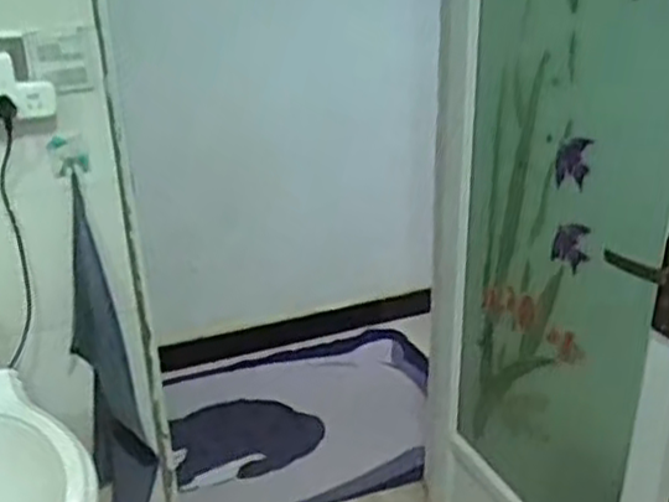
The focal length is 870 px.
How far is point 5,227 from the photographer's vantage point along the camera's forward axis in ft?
4.267

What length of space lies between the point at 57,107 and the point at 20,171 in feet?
0.359

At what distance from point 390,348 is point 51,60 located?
5.209ft

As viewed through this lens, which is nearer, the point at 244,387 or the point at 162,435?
the point at 162,435

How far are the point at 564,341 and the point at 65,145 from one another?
0.826 meters

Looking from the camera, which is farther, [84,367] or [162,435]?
[162,435]

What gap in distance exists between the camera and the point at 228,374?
246.4 centimetres

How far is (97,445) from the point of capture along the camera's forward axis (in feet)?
4.908

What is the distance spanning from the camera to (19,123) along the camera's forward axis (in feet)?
4.036

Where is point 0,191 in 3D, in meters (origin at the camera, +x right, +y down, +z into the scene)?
(-0.491, -0.087, 1.269)

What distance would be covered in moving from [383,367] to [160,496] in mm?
1046

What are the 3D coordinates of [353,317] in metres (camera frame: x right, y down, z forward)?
(0.060, 0.213, 2.774)

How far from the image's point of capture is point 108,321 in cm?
139.4

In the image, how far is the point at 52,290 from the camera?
1358 millimetres

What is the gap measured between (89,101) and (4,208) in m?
0.207

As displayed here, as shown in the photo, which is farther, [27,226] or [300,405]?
[300,405]

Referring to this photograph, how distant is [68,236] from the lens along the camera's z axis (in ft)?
4.323

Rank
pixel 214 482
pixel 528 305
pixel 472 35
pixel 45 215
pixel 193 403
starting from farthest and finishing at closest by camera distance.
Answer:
pixel 193 403
pixel 214 482
pixel 528 305
pixel 45 215
pixel 472 35

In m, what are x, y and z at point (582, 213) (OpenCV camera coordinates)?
(0.395, -0.059, 1.408)

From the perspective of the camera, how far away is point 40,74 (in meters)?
1.220

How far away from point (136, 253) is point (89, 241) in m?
0.097

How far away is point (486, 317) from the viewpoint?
1.628m

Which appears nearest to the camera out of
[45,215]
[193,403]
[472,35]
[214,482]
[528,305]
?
[472,35]
